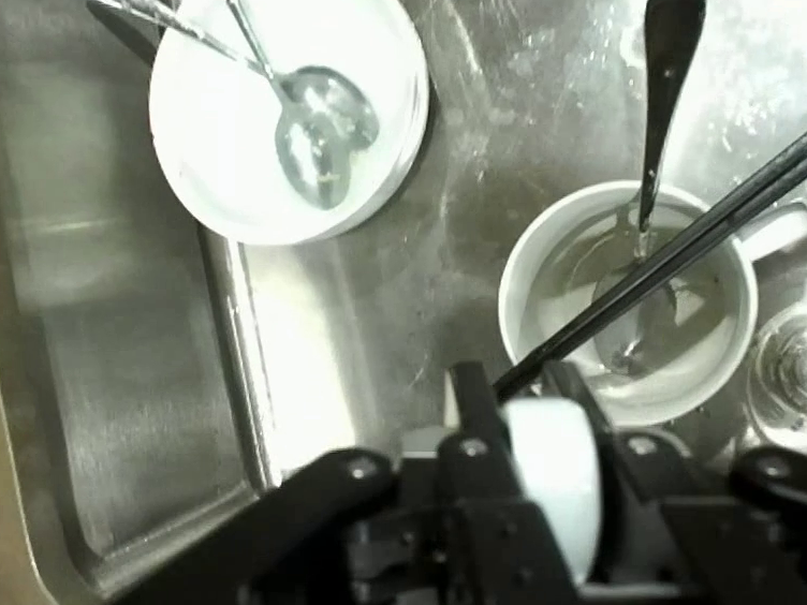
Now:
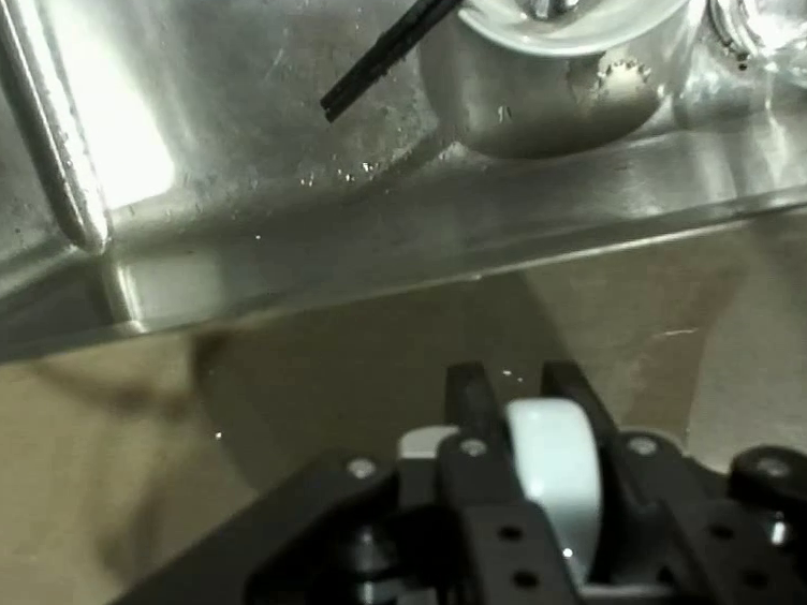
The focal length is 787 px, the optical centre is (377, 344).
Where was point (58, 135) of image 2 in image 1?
[256, 415]
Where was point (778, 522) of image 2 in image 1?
on the gripper
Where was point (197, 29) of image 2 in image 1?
[364, 348]
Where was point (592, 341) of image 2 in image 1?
out of view
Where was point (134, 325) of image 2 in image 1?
out of view
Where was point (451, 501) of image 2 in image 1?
on the gripper
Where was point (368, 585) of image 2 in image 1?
moved
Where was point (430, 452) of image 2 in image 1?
on the gripper
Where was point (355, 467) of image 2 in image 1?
on the gripper
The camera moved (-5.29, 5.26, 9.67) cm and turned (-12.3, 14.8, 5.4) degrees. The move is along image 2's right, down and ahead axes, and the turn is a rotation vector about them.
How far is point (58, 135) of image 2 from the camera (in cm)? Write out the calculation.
Same point in image 1: (256, 415)
Lens distortion: small
Without the rotation = (256, 415) rotated by (12.3, -14.8, -5.4) degrees = (33, 266)
Disparity in y = 266 − 135 = 131 px
Pixels from centre = 266 − 344 = -78 px
Depth = (focal length × move down − pixels from centre × move ahead) / disparity = (787 × 5.26 − (-78) × 9.67) / 131 = (4139.62 − (-754.26)) / 131 = 4893.88 / 131 = 37.4 cm
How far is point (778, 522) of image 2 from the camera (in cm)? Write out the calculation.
Same point in image 1: it moves with the camera, so can't triangulate
Depth ≈ 11.5 cm
